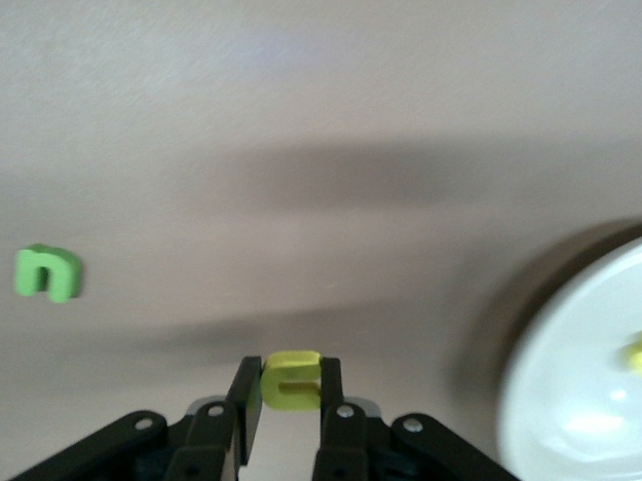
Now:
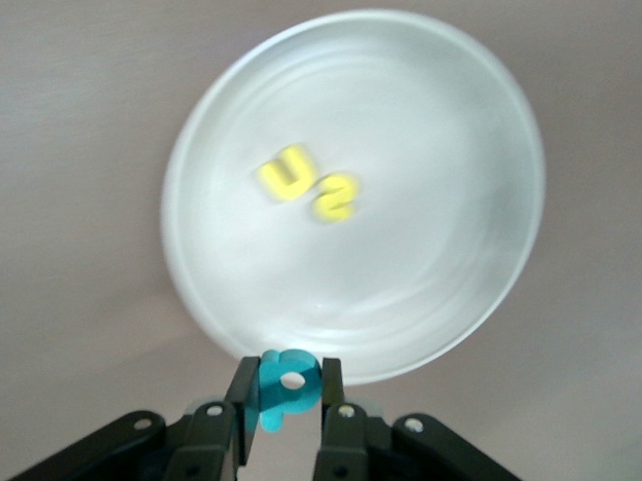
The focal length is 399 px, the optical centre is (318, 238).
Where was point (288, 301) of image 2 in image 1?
[550, 426]
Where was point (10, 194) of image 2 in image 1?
[379, 247]
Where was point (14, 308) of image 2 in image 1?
[311, 347]
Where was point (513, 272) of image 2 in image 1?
out of view
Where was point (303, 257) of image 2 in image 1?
[585, 392]
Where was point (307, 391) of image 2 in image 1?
moved
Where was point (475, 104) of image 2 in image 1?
out of view
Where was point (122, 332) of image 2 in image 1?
[386, 401]
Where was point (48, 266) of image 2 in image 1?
[366, 321]
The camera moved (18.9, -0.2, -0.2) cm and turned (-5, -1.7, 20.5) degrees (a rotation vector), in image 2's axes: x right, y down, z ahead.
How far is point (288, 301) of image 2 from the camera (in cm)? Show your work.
Match in image 1: (550, 426)
Lens distortion: small
Corrected for the turn = (550, 426) rotated by (5, 1.7, -20.5) degrees = (604, 296)
Shift in x = 604 - 288 = 316 px
Pixels from centre = 604 - 318 = 286 px
Depth = (focal length · move right - pixels from centre · move ahead) / shift = (399 · 18.9 - 286 · (-0.2)) / 316 = (7541.1 - (-57.2)) / 316 = 7598.3 / 316 = 24.0 cm
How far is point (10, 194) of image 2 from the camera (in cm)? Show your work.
Match in image 1: (379, 247)
Lens distortion: small
Corrected for the turn = (379, 247) rotated by (5, 1.7, -20.5) degrees = (384, 189)
Shift in x = 384 - 10 = 374 px
Pixels from centre = 384 - 318 = 66 px
Depth = (focal length · move right - pixels from centre · move ahead) / shift = (399 · 18.9 - 66 · (-0.2)) / 374 = (7541.1 - (-13.2)) / 374 = 7554.3 / 374 = 20.2 cm
